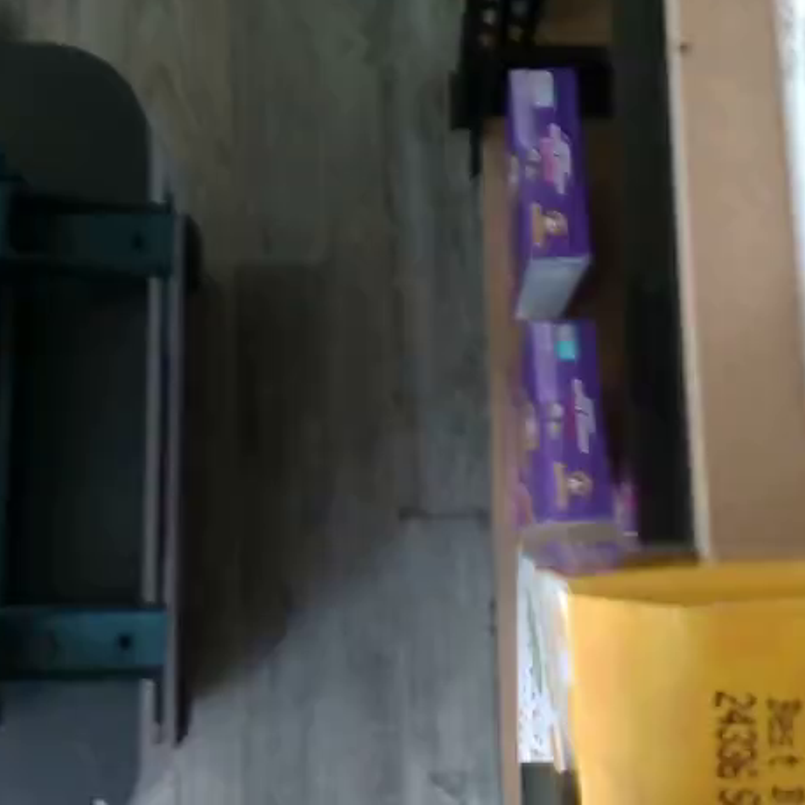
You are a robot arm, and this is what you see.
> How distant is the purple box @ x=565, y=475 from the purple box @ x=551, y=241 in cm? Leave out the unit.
16.5
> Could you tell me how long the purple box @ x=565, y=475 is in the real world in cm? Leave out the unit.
14.1
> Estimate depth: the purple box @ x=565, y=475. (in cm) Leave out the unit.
72.1
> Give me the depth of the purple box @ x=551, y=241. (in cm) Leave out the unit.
74.7
